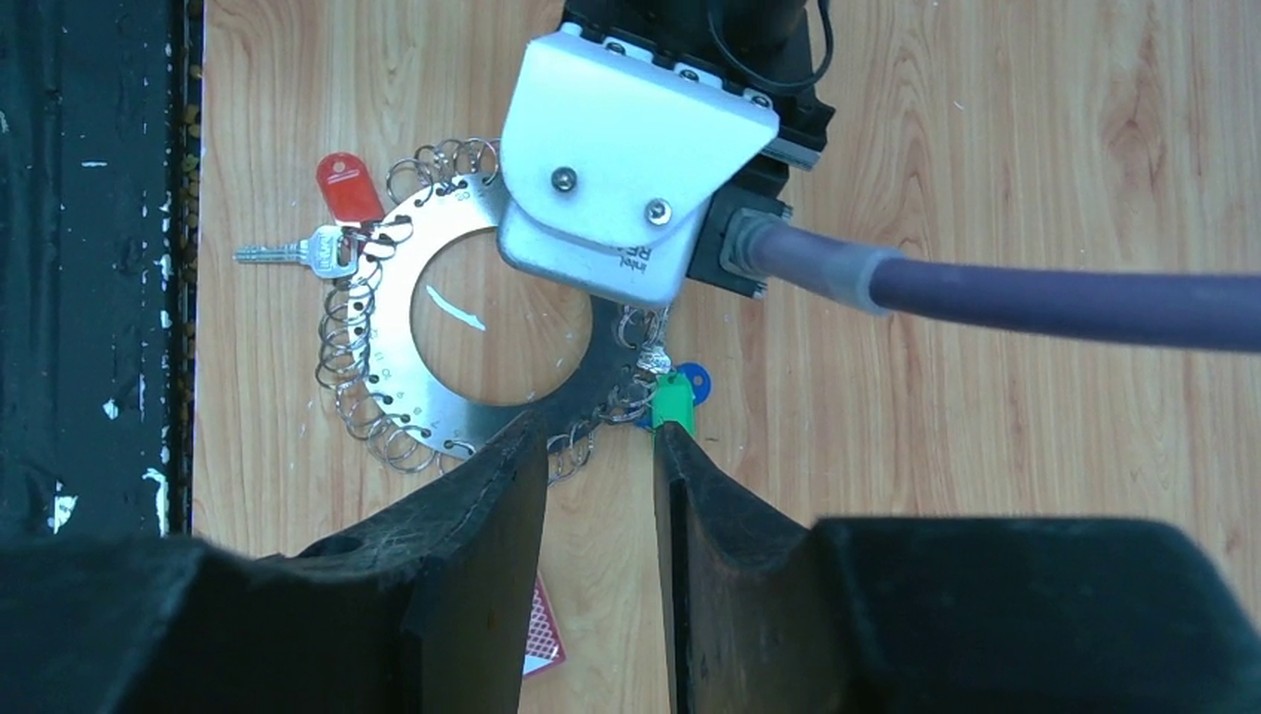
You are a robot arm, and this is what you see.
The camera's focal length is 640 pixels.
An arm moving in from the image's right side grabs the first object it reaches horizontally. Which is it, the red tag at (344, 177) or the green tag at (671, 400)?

the green tag

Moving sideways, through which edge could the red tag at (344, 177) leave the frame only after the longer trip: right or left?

right

